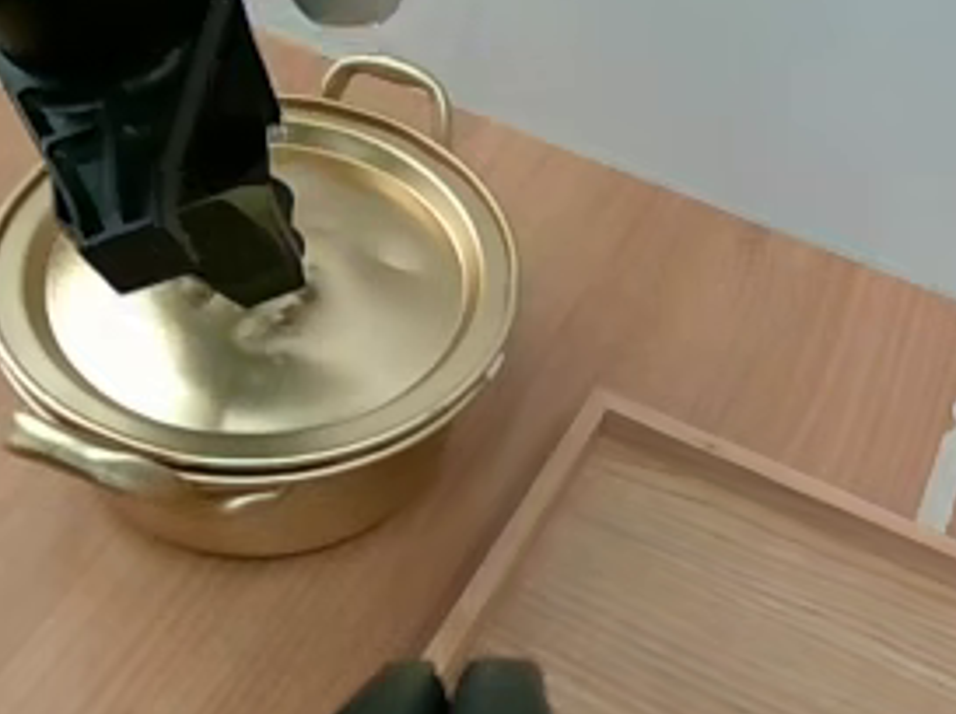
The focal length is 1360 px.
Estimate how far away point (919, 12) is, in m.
0.50
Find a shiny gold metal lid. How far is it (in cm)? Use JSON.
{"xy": [316, 376], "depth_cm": 41.1}
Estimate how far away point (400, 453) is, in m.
0.43
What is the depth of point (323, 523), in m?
0.43
